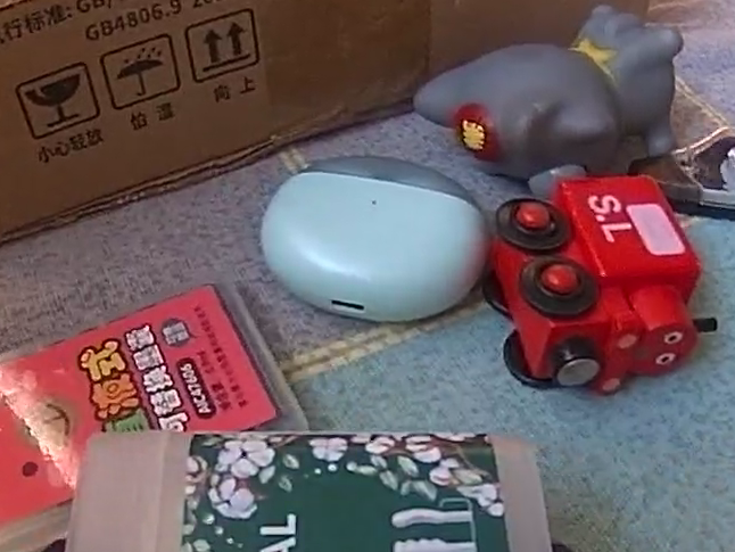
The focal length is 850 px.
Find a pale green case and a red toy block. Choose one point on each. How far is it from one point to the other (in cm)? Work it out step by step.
Pale green case: pixel (373, 252), depth ≈ 21.1 cm
Red toy block: pixel (601, 274), depth ≈ 19.3 cm
Gap in the image plane ≈ 5.4 cm
Depth gap = 21.1 - 19.3 = 1.8 cm
Total distance = sqrt(gap in the image plane^2 + depth gap^2) = sqrt(5.4^2 + 1.8^2) = 5.7 cm
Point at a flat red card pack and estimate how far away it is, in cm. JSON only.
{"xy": [106, 405], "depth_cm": 19.9}
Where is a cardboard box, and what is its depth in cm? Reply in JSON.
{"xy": [208, 69], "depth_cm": 23.3}
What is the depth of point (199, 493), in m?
0.143
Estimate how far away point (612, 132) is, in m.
0.214
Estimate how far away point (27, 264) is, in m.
0.244
